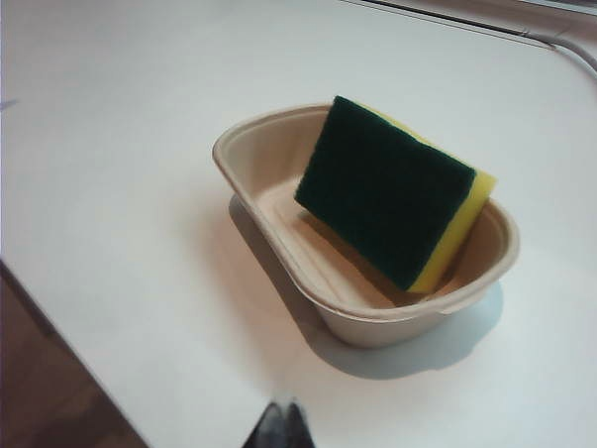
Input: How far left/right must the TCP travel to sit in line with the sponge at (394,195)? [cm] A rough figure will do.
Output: Should be 4cm to the right.
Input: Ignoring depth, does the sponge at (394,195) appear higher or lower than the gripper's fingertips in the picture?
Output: The sponge at (394,195) is higher in the picture.
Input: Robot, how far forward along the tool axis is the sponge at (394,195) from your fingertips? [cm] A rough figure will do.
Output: Approximately 15cm.
